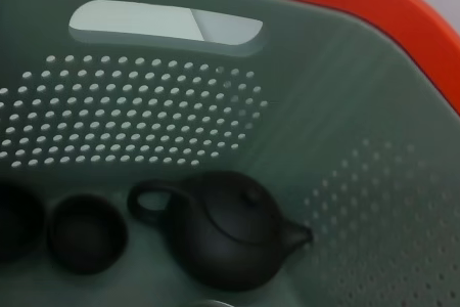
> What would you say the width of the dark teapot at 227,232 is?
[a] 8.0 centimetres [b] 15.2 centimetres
a
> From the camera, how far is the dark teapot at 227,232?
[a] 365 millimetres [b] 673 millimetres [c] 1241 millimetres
a
